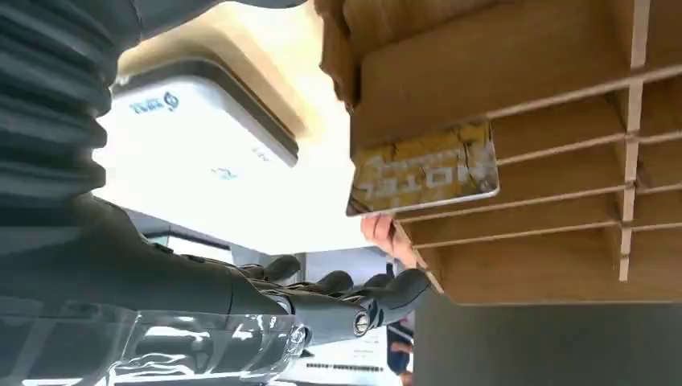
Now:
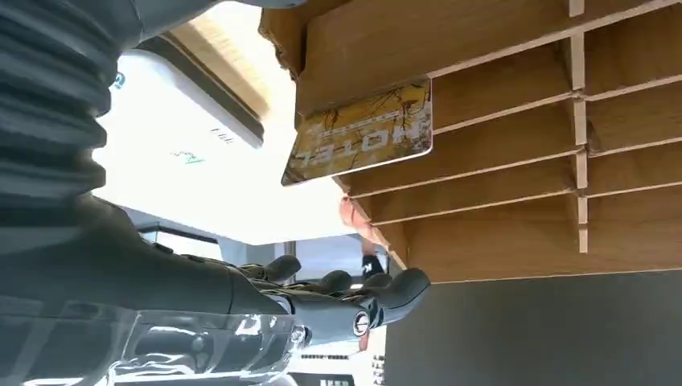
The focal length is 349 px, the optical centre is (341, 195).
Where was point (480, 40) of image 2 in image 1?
[539, 85]
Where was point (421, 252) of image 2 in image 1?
[456, 274]
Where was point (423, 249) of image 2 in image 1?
[458, 271]
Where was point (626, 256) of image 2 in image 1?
[667, 287]
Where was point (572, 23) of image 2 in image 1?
[631, 73]
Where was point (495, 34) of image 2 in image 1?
[554, 79]
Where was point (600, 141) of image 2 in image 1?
[649, 179]
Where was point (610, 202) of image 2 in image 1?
[649, 232]
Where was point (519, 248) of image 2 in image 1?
[556, 274]
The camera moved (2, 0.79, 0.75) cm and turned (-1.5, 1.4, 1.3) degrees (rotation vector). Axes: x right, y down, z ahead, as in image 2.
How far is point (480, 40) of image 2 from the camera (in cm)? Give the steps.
Match in image 1: (539, 85)
Lens distortion: small
Corrected for the turn = (539, 85) rotated by (1.5, -1.4, -1.3) degrees = (527, 72)
Parallax in x = 527 - 480 = 47 px
Pixels from centre = 527 - 341 = 186 px
Depth = (focal length * move right - pixels from centre * move ahead) / parallax = (349 * 2 - 186 * 0.75) / 47 = (698 - 139.5) / 47 = 558.5 / 47 = 11.9 cm
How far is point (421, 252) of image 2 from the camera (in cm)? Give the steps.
Match in image 1: (456, 274)
Lens distortion: small
Corrected for the turn = (456, 274) rotated by (1.5, -1.4, -1.3) degrees = (448, 261)
Parallax in x = 448 - 421 = 27 px
Pixels from centre = 448 - 341 = 107 px
Depth = (focal length * move right - pixels from centre * move ahead) / parallax = (349 * 2 - 107 * 0.75) / 27 = (698 - 80.25) / 27 = 617.75 / 27 = 22.9 cm
